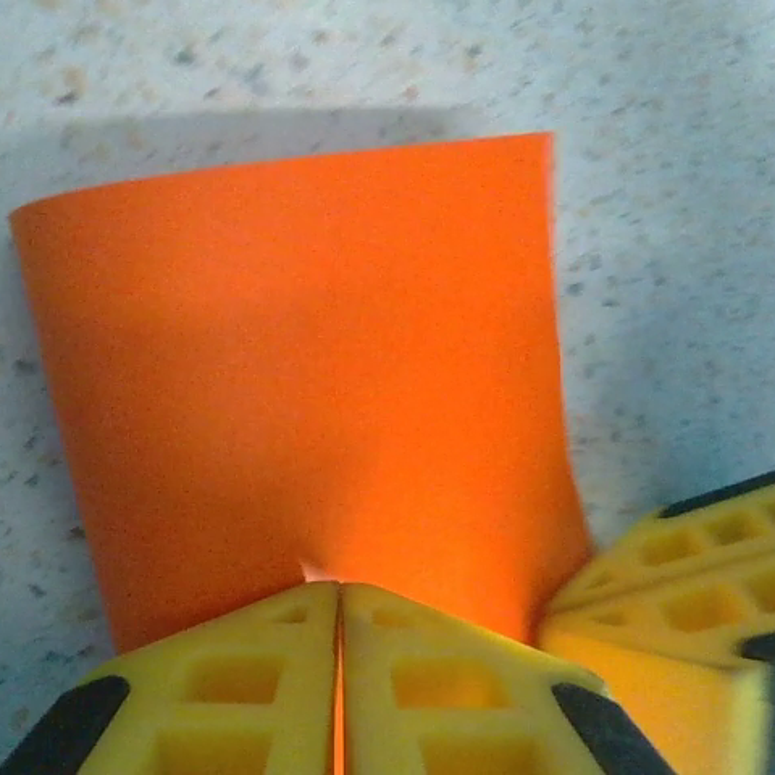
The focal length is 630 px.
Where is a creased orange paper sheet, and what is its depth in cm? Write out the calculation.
Position in the image: (304, 359)
Endpoints: (278, 161), (317, 566)
Apparent span = sqrt((317 - 278)^2 + (566 - 161)^2) = 407 px
True span: about 6.2 cm
Depth = focal length * true span / apparent span = 630 * 6.2 / 407 = 9.6 cm
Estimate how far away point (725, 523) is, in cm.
12.4
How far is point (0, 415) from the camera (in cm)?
8.3
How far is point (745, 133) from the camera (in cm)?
18.1
